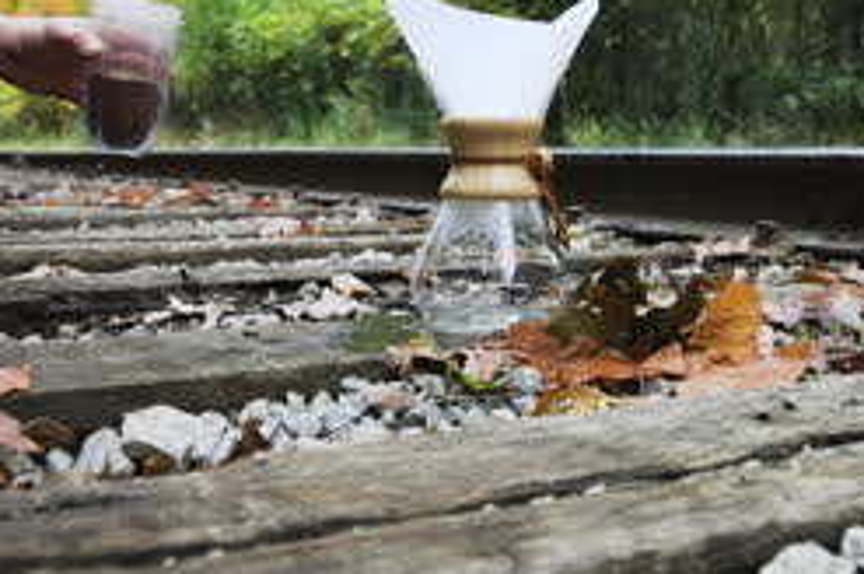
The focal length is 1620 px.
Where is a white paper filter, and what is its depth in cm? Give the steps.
Pixel: (487, 54)
Edges: (393, 19), (564, 68)
Apparent size = sqrt((564 - 393)^2 + (68 - 19)^2) = 178 px
Actual size: about 13.9 cm
Distance from the camera = focal length * actual size / apparent size = 1620 * 13.9 / 178 = 126.5 cm
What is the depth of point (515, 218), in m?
1.305
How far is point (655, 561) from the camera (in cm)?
75.6
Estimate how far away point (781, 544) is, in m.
0.783
